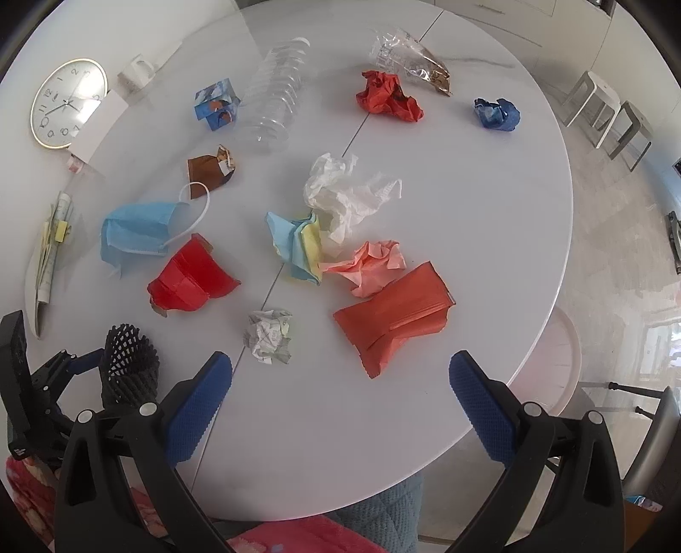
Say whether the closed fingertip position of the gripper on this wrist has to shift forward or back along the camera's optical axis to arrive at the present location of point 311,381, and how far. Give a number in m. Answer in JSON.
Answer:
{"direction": "forward", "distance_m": 0.063}

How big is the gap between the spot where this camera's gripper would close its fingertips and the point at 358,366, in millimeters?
68

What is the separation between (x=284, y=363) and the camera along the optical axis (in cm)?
19.9

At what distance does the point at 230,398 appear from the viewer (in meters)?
0.198

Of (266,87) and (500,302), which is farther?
(266,87)

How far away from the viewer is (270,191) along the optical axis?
0.773 ft

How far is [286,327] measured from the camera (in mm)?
193

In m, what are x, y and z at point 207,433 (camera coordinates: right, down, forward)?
(-0.125, 0.145, 0.194)

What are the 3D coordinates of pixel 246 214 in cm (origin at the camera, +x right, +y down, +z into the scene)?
(-8.9, -6.3, 23.4)

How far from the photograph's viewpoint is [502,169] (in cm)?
20.4

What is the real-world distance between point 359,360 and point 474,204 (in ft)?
0.537

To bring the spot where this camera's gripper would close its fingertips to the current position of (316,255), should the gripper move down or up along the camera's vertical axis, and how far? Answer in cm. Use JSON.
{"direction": "up", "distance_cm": 5.5}

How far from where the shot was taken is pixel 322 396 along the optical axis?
0.188 meters

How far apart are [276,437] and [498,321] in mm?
204

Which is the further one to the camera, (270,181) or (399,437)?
(270,181)

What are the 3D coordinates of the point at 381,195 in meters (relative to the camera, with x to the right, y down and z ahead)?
(0.031, -0.062, 0.184)

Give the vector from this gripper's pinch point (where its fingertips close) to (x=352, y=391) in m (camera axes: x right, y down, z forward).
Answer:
(0.008, 0.048, 0.056)

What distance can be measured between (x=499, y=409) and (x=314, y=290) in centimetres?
16.2

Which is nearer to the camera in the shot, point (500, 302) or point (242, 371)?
point (500, 302)

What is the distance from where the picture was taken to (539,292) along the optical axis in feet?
0.577

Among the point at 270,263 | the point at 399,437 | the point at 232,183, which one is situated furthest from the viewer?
the point at 232,183

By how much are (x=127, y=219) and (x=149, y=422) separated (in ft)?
0.828

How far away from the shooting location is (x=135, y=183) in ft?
0.946

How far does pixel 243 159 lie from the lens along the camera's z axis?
0.828 feet

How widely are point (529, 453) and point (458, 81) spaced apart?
37.1cm

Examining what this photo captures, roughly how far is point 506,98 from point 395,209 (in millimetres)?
241

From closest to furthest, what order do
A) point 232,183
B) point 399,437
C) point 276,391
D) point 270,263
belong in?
point 399,437
point 276,391
point 270,263
point 232,183
